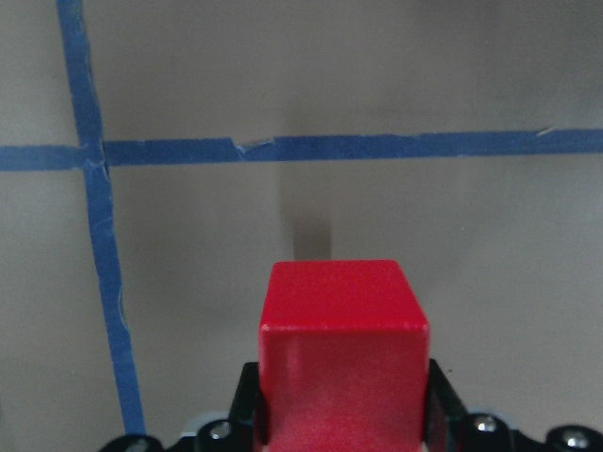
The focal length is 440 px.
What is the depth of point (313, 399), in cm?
12.9
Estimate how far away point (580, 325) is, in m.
0.208
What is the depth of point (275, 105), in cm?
17.0
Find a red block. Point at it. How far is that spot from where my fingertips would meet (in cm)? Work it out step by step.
Where the fingertips would meet: pixel (337, 384), depth ≈ 16.0 cm
Red block: pixel (344, 327), depth ≈ 12.5 cm
Ahead = object depth - fingertip depth = 12.5 - 16.0 = -3.5 cm
Right of the fingertips ≈ -0.1 cm
Down from the fingertips ≈ -2.9 cm
Straight-line distance = √(ahead² + right² + down²) = √((-3.5)² + (-0.1)² + (-2.9)²) = 4.5 cm
